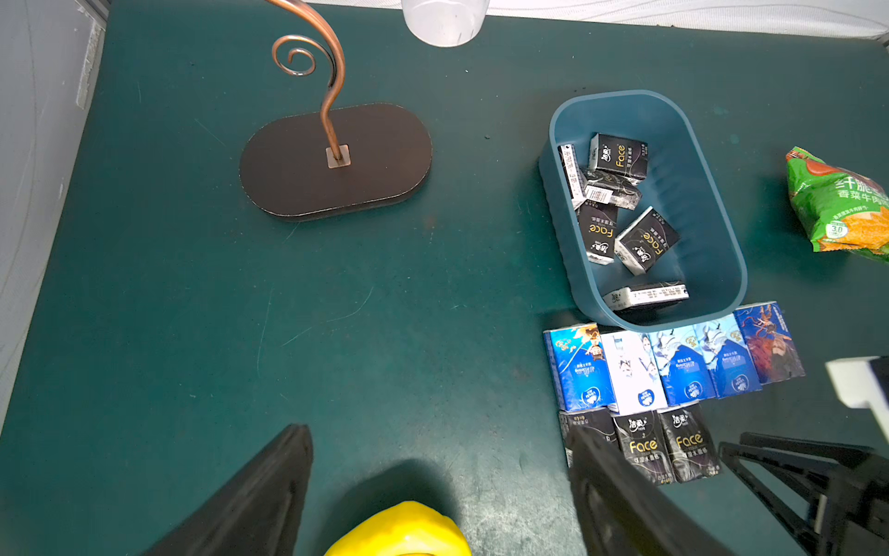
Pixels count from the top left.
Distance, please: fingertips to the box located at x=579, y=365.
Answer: Estimated at 25.9 centimetres.
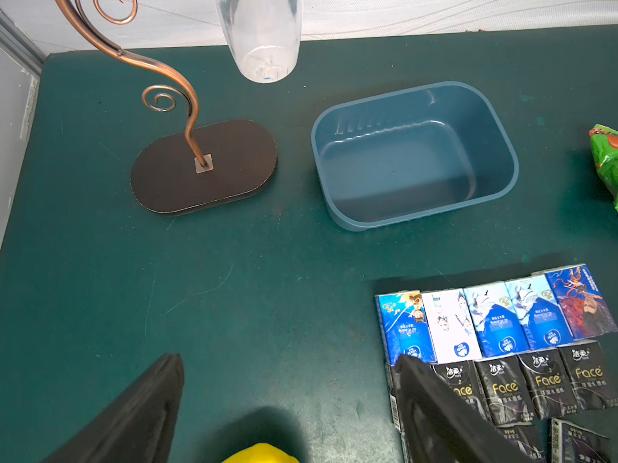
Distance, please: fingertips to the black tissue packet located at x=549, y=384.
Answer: Estimated at 36.2 centimetres.
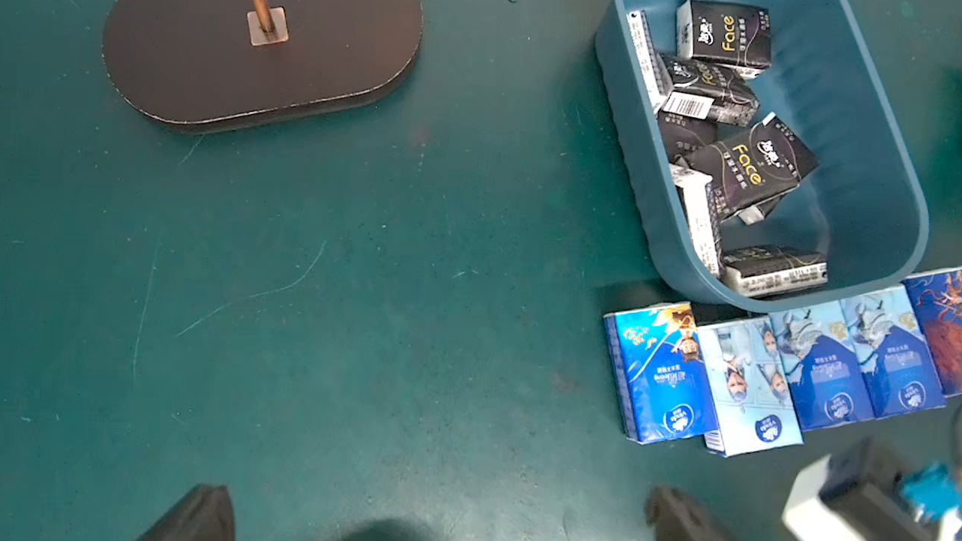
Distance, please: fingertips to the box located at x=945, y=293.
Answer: Estimated at 41.3 centimetres.
